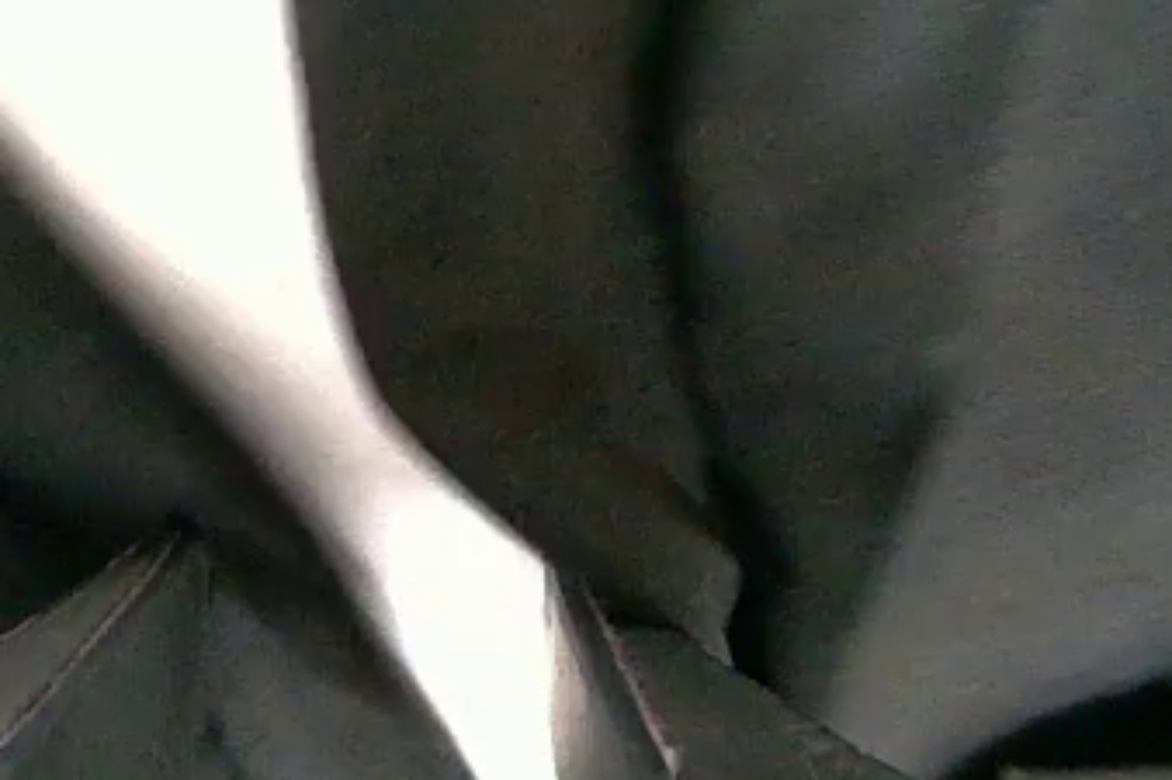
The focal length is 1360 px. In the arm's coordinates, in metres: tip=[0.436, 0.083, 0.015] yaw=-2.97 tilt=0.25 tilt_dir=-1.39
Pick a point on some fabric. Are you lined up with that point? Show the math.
Fabric: pixel (934, 46)
Where the gripper would land: (388, 387)
Error right in the image ≈ 0.057 m
Error up in the image ≈ 0.050 m
Image right, in the arm's axes = (cos(yaw), sin(yaw)) = (cos(-2.97), sin(-2.97)) = (-0.985, -0.171)
Image up, in the arm's axes = (-sin(yaw), cos(yaw)) = (0.171, -0.985)
Move = error right × image right + error up × image up = 0.057 × (-0.985, -0.171) + 0.050 × (0.171, -0.985) = (-0.048, -0.059) m
Target = tip + move = (0.436, 0.083) + (-0.048, -0.059) = (0.388, 0.024) m
Length of the move = √((-0.048)² + (-0.059)²) = 0.076 m
Lined up (within 0.02 m)? 0.076 ≥ 0.02, so no
